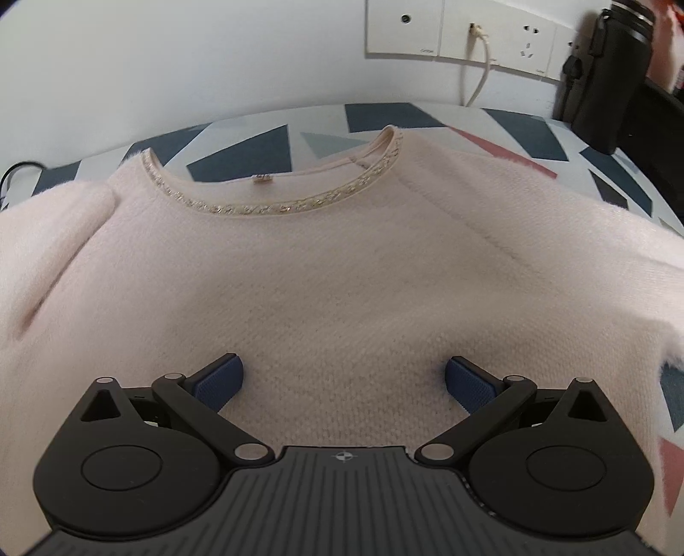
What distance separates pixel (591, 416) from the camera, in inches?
Close to 2.6 inches.
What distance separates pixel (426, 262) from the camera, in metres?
About 0.178 metres.
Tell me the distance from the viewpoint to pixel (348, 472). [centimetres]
Somewhere near 5.5 centimetres.
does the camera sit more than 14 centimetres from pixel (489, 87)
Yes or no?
Yes
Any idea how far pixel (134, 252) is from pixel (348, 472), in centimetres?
The distance is about 19.4 centimetres.
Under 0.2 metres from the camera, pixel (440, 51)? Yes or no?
No
